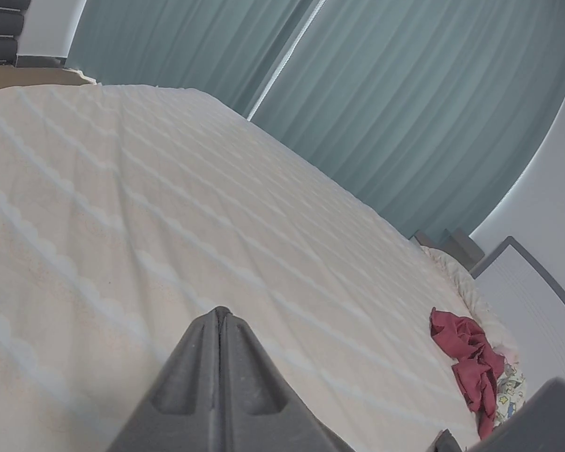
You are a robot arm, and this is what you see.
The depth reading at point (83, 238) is 18.8 centimeters.
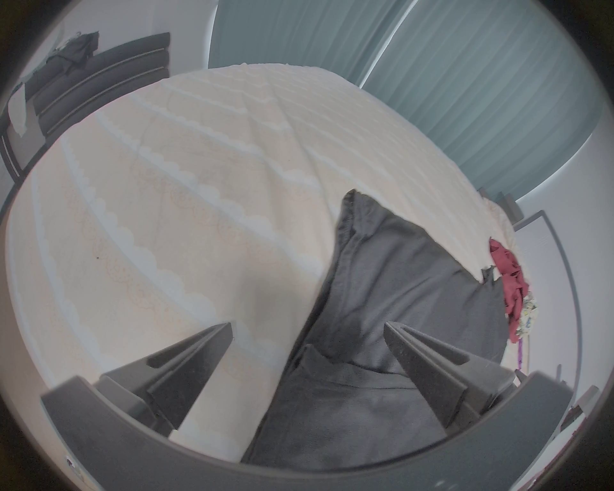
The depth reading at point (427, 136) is 99.3 centimeters.
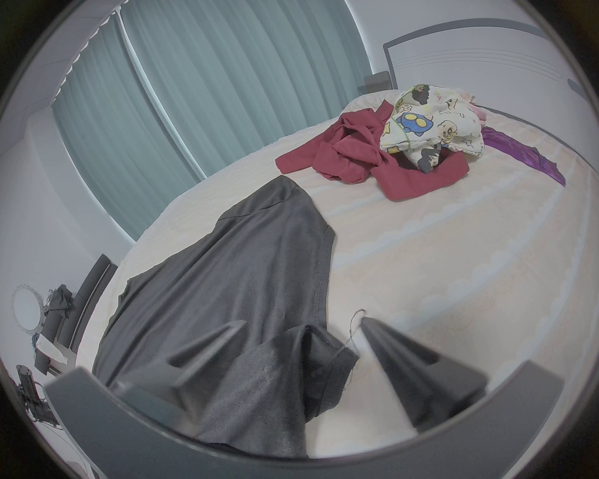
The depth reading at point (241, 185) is 48.9 centimeters.
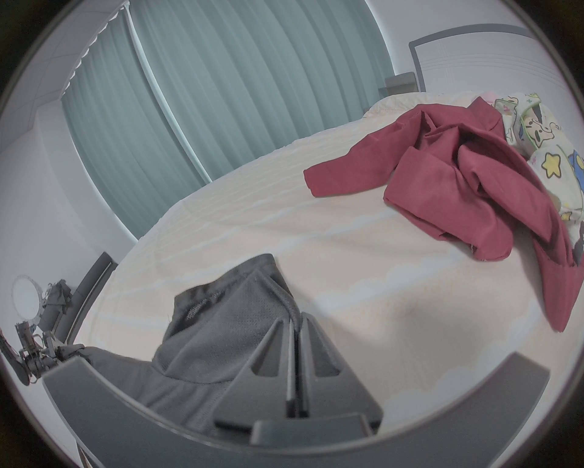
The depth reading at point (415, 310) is 7.8 centimeters.
